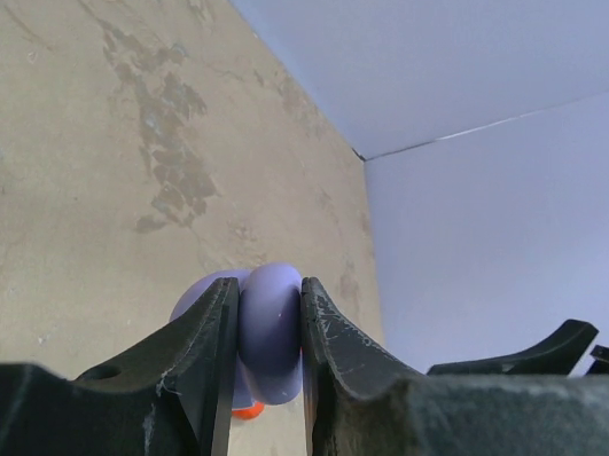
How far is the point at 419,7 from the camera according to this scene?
0.601 meters

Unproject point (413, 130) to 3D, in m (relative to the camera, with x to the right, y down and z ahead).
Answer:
(0.214, -0.193, 0.876)

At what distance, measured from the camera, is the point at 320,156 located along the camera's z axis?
71.1 cm

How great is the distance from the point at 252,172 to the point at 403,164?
0.507 meters

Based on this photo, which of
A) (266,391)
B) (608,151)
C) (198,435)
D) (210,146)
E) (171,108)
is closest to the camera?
(198,435)

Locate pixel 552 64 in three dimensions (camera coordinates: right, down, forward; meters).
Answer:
(0.406, -0.268, 0.727)

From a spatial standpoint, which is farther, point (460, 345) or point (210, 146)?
point (460, 345)

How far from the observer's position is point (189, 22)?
45.0 centimetres

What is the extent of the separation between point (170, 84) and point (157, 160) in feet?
0.275

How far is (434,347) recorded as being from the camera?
2.573ft

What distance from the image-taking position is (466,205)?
33.09 inches

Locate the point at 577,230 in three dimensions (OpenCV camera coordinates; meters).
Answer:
(0.451, 0.004, 0.743)

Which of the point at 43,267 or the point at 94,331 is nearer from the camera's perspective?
the point at 43,267

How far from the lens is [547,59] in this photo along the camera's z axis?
0.712 m

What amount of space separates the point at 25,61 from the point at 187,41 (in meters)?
0.196

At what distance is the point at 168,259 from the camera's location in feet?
1.148

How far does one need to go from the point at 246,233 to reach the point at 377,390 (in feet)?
1.325

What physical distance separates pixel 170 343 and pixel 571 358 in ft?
0.949

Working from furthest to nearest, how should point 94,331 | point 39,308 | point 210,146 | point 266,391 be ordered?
point 210,146, point 94,331, point 39,308, point 266,391

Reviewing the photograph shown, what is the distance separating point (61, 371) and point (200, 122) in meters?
0.260

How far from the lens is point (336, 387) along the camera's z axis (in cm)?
6.5

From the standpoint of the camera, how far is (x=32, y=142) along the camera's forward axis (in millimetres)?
264

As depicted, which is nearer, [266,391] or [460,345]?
[266,391]
